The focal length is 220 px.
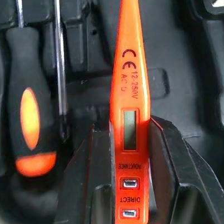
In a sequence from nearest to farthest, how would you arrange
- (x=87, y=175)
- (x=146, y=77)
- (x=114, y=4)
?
1. (x=87, y=175)
2. (x=146, y=77)
3. (x=114, y=4)

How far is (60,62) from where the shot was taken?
12.4 cm

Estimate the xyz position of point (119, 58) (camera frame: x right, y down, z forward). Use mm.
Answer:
(3, -21, 88)

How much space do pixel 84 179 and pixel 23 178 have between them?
67mm

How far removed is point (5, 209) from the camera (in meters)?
0.104

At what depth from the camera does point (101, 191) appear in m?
0.059

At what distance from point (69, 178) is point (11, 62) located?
0.081 metres

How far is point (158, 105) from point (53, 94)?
0.061m

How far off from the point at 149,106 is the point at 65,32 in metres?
0.070

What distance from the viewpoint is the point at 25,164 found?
11.1 cm

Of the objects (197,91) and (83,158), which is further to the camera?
(197,91)

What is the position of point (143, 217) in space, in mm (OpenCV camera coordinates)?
(14, 46, 96)

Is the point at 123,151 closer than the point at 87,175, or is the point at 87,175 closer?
the point at 87,175

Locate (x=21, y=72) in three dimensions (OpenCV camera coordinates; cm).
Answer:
(-4.8, -2.1, 11.5)

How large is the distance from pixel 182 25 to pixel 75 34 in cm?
6.7

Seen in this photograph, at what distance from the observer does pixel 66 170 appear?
6.6 cm

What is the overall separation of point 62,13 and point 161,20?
0.202 feet

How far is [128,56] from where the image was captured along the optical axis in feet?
0.287

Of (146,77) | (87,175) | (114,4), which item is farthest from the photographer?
(114,4)

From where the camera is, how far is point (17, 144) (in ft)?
0.361

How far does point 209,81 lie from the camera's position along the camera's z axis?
12.3 centimetres

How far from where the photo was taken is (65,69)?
124 millimetres

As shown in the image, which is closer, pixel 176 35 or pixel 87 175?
pixel 87 175
